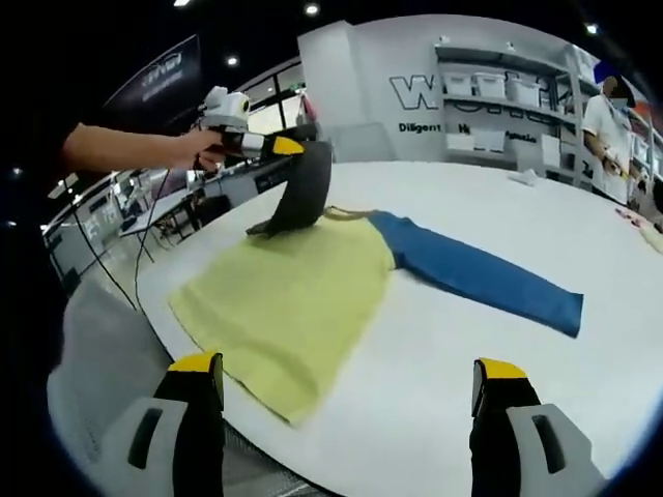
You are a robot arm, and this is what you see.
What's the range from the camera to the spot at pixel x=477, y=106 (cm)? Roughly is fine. 170
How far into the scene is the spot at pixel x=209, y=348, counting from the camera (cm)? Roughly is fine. 23
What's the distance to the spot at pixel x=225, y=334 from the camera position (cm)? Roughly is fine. 24
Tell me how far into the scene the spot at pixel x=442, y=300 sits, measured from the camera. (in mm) 246
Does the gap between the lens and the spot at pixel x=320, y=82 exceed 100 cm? Yes.
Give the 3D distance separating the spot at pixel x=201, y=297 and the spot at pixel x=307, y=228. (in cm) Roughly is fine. 26
